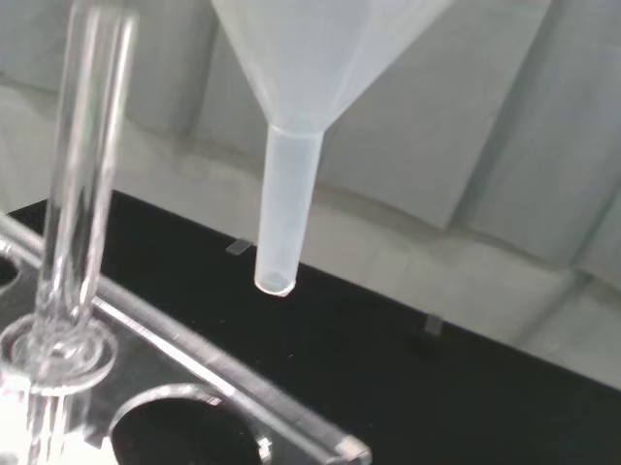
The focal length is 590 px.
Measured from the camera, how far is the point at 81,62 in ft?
0.572

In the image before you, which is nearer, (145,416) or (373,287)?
(145,416)

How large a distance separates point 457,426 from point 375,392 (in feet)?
0.249

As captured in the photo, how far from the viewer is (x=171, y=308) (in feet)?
1.848

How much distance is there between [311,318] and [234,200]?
1.916ft

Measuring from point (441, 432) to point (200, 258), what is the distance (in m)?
0.316

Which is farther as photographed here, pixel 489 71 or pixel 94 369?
pixel 489 71

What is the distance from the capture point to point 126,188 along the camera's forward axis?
1.227 m

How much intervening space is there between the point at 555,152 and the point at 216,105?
576 millimetres

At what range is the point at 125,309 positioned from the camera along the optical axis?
0.211 m

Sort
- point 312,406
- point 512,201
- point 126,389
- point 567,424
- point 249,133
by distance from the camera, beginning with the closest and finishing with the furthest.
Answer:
point 126,389, point 312,406, point 567,424, point 512,201, point 249,133

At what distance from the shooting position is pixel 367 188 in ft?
3.396

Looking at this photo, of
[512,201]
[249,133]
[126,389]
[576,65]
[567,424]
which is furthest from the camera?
[249,133]

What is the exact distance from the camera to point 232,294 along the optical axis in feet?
2.022

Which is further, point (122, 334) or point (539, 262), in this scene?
point (539, 262)

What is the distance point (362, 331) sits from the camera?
0.620 meters

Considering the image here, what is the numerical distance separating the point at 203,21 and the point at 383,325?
2.103 feet

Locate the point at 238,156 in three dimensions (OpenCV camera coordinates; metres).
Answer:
(-0.141, -0.145, 1.113)

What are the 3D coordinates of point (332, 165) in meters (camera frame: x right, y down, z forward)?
(0.034, -0.121, 1.040)

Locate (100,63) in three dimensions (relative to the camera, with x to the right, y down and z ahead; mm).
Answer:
(-63, -51, 179)

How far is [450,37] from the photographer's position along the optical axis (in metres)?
0.896

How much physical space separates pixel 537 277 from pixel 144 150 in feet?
2.535

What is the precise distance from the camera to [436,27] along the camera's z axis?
0.898m
